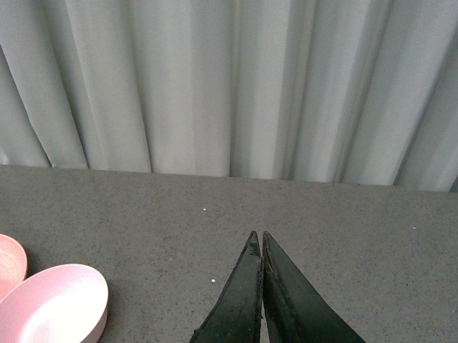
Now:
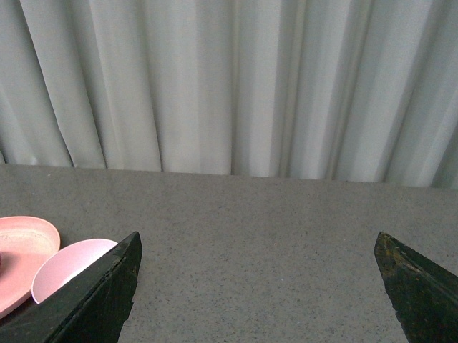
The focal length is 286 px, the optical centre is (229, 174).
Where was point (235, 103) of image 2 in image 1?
[235, 97]
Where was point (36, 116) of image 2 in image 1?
[4, 110]
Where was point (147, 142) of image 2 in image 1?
[134, 140]
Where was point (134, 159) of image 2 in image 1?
[119, 159]
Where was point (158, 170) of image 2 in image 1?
[147, 171]
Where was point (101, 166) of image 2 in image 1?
[83, 167]
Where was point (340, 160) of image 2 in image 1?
[350, 160]
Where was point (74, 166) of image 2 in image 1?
[52, 165]
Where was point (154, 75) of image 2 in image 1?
[141, 63]
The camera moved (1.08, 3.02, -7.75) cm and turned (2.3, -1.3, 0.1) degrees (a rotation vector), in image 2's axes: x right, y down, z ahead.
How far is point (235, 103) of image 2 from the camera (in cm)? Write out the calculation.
In image 1: (235, 97)
Lens distortion: small
With the camera's turn undone = (235, 97) rotated by (-2.3, 1.3, -0.1) degrees = (241, 109)
Shift in x = 241 - 235 = 6 px, too small to triangulate
Estimated depth: about 64.8 cm
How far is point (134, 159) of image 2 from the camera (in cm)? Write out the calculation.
In image 1: (119, 159)
Lens distortion: small
With the camera's turn undone = (119, 159) rotated by (-2.3, 1.3, -0.1) degrees = (127, 171)
Shift in y = 171 - 159 = 12 px
Pixels from centre = 171 - 174 = -3 px
Depth = (focal length * move down - pixels from centre * move ahead) / shift = (286 * 3.02 - (-3) * (-7.75)) / 12 = (863.72 - 23.25) / 12 = 840.47 / 12 = 70.0 cm
